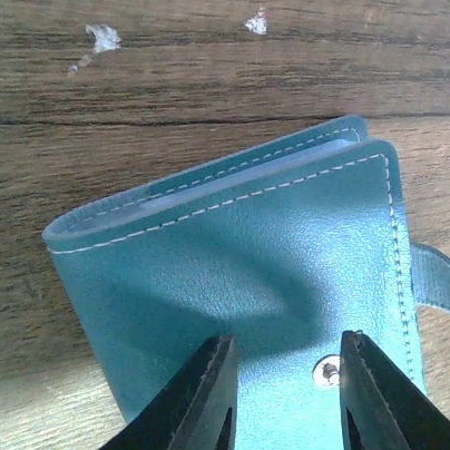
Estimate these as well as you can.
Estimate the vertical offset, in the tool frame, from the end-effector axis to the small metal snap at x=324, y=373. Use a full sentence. In the eye-in-hand camera, the up/down gap between the gripper's aim and the small metal snap at x=324, y=373 is 0.008 m down.
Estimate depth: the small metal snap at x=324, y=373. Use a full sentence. Along the camera's viewing axis, the small metal snap at x=324, y=373 is 0.102 m out.
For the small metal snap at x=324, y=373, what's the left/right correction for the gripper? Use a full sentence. Laterally, the small metal snap at x=324, y=373 lies away from the gripper tips by 0.008 m right.
